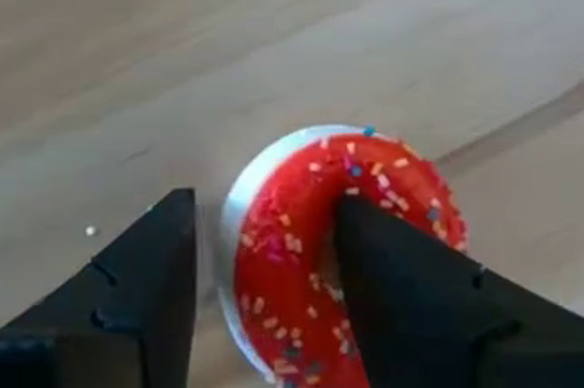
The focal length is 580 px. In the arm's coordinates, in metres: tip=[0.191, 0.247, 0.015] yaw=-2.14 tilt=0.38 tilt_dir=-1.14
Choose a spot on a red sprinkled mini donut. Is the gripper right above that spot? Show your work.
Red sprinkled mini donut: pixel (383, 187)
Going straight down, the gripper lands at: (276, 217)
Offset right in the image ≈ 0.011 m
Offset up in the image ≈ 0.008 m
Image right, in the arm's axes = (cos(yaw), sin(yaw)) = (cos(-2.14), sin(-2.14)) = (-0.539, -0.842)
Image up, in the arm's axes = (-sin(yaw), cos(yaw)) = (0.842, -0.539)
Move = offset right × image right + offset up × image up = 0.011 × (-0.539, -0.842) + 0.008 × (0.842, -0.539) = (0.001, -0.014) m
Goal = tip + move = (0.191, 0.247) + (0.001, -0.014) = (0.192, 0.233) m
Length of the move = √(0.001² + (-0.014)²) = 0.014 m
Lined up (within 0.02 m)? 0.014 < 0.02, so yes
